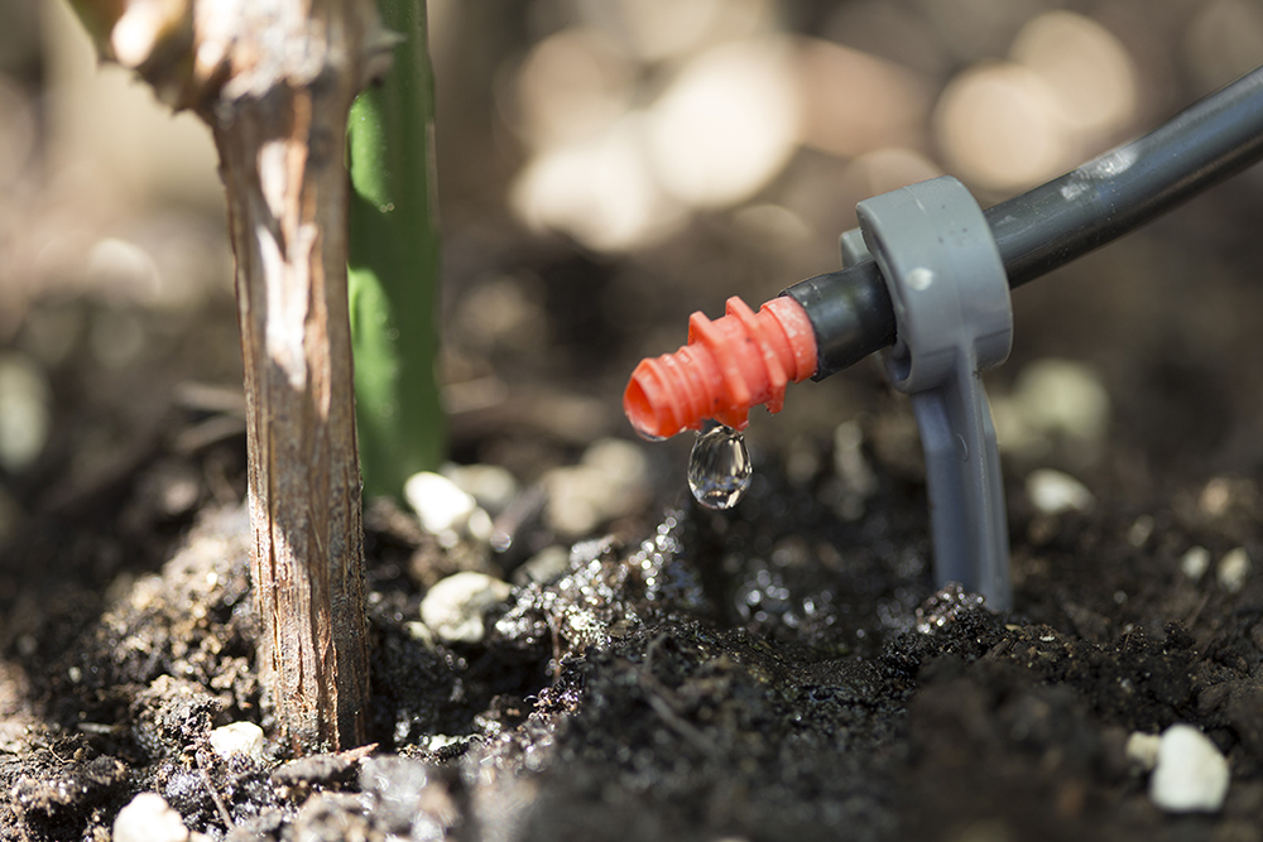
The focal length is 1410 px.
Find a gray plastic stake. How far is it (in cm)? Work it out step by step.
Position in the image: (947, 365)
Edge pixels: (921, 183), (993, 607)
Apparent span = sqrt((993 - 921)**2 + (607 - 183)**2) = 430 px
Real span ~ 2.9 cm
Depth = focal length * real span / apparent span = 1410 * 2.9 / 430 = 9.5 cm
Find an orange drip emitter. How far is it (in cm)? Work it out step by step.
Position in the image: (724, 369)
Edge pixels: (628, 417), (810, 326)
Apparent span = sqrt((810 - 628)**2 + (417 - 326)**2) = 203 px
Real span ~ 1.3 cm
Depth = focal length * real span / apparent span = 1410 * 1.3 / 203 = 9.0 cm
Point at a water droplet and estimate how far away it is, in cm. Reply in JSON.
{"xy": [719, 467], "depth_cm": 10.2}
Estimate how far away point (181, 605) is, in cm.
10.7
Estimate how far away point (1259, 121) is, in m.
0.099
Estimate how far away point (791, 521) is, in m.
0.123
